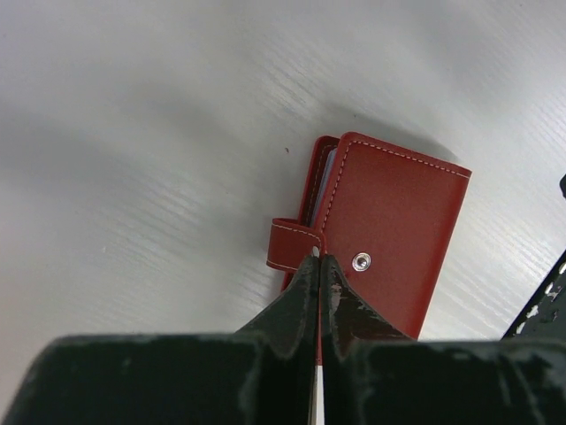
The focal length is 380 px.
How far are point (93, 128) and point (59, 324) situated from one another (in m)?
0.087

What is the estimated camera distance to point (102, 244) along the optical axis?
0.566ft

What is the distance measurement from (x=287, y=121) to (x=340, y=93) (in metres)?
0.028

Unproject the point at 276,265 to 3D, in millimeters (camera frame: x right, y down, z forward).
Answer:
(-2, 23, 166)

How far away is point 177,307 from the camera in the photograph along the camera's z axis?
0.603 ft

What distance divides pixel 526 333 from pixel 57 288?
25.3 cm

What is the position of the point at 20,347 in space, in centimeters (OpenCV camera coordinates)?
(-11.3, 5.9, 17.8)

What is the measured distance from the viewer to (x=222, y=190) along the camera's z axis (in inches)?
6.86

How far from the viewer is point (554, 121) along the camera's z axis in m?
0.190

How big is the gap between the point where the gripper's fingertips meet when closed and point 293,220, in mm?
36

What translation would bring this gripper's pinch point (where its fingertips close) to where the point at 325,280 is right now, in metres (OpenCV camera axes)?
(-0.002, 0.001, -0.038)

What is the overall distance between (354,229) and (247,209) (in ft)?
0.165

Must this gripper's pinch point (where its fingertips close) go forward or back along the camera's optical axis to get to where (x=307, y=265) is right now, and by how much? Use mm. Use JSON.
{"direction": "back", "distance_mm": 22}

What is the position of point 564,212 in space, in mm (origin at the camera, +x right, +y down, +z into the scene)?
(163, 0, 204)

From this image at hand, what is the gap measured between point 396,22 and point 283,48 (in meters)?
0.053

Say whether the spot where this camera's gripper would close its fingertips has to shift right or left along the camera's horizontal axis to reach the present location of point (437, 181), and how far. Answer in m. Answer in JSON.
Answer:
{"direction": "right", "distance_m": 0.054}

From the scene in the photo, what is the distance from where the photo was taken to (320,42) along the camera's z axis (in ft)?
0.542

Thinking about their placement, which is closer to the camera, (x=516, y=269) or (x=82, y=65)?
(x=82, y=65)

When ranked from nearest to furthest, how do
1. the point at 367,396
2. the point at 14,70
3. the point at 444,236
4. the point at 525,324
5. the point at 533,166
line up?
the point at 367,396 < the point at 14,70 < the point at 444,236 < the point at 533,166 < the point at 525,324

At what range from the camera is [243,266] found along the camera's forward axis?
18.4 centimetres

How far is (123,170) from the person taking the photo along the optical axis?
16.7 cm

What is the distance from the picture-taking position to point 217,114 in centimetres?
16.7

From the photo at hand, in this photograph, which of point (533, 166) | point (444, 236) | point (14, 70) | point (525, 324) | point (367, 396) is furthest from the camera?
point (525, 324)

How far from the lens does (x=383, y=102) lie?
175 mm

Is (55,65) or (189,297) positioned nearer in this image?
(55,65)
